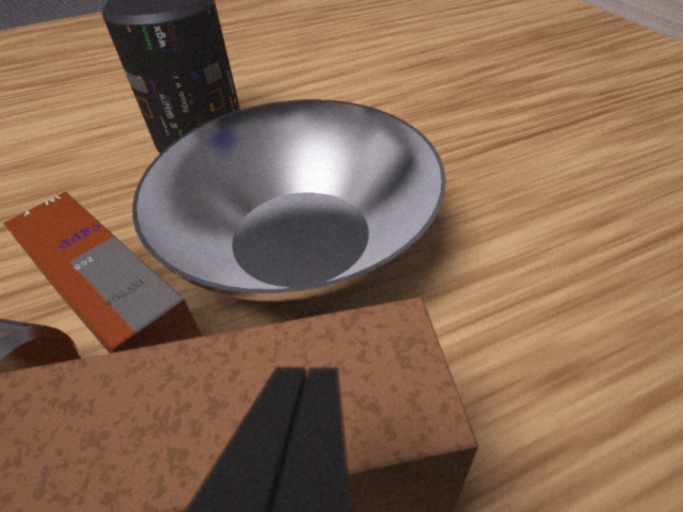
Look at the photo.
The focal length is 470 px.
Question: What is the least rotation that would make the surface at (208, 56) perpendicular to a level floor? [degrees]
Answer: 0°

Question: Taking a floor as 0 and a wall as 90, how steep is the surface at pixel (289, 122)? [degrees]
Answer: 57°

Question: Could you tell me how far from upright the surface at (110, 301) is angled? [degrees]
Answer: 90°

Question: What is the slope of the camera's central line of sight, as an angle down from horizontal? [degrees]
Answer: 46°

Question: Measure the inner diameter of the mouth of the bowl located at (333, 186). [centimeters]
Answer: 16.6 cm

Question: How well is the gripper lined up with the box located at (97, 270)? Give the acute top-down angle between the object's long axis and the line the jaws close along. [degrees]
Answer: 41°

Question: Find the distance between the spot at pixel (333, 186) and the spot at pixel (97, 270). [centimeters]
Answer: 16.0 cm

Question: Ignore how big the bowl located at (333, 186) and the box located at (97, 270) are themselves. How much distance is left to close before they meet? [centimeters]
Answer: 0.5 cm

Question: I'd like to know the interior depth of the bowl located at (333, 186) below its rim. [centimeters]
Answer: 4.7 cm

